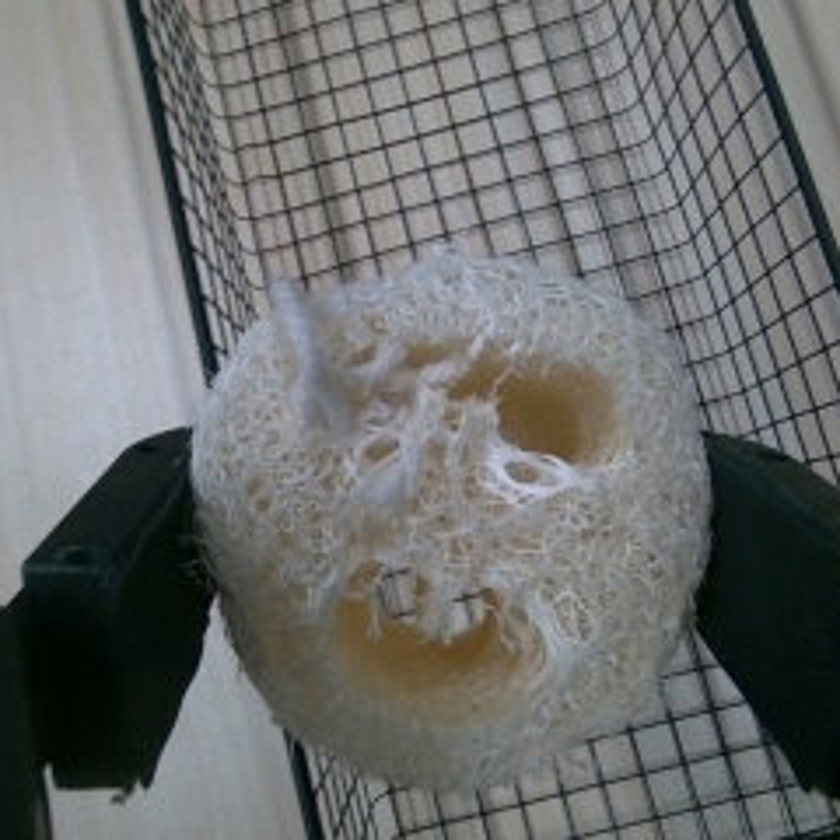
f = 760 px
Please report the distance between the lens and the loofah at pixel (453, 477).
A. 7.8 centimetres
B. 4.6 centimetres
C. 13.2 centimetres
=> A.
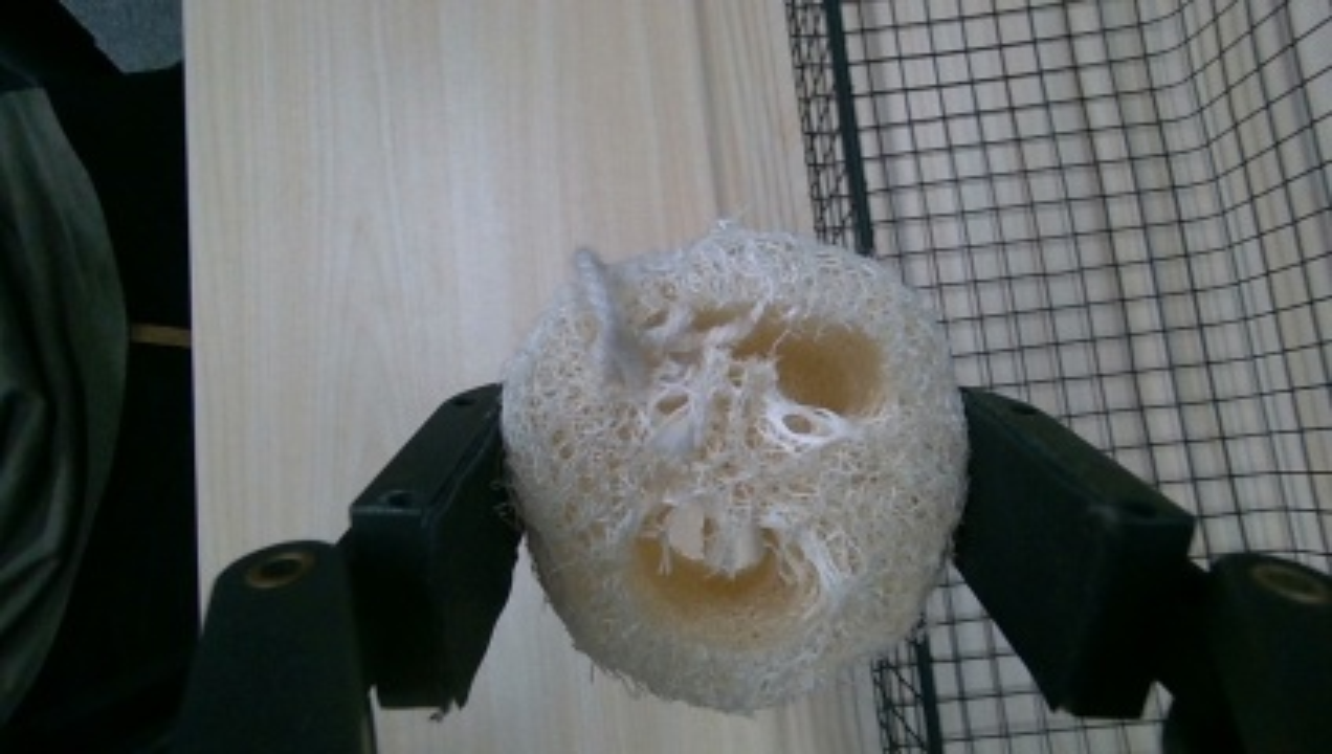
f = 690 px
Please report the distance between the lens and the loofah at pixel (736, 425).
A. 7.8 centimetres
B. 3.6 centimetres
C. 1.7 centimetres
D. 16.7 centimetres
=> A.
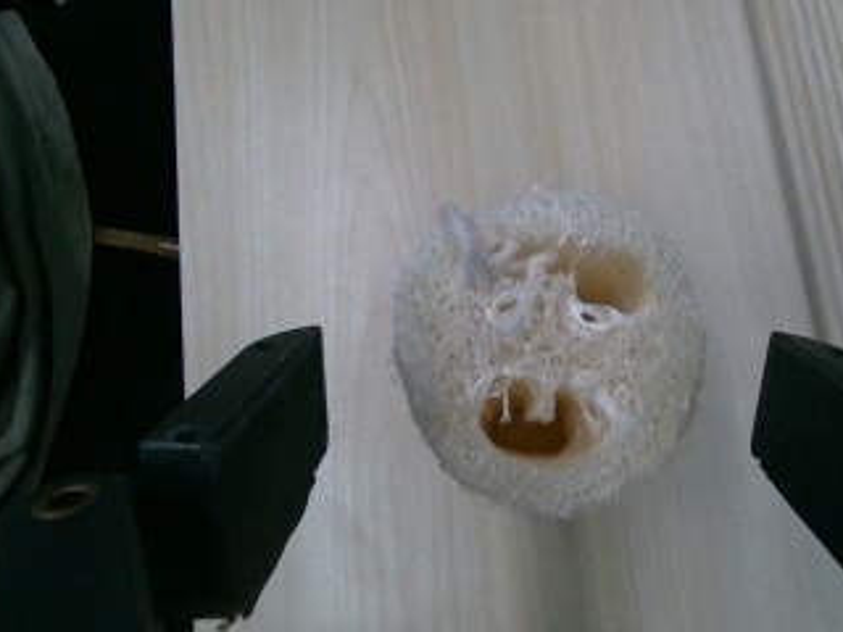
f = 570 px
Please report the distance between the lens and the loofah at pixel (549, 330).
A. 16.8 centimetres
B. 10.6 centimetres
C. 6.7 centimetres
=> B.
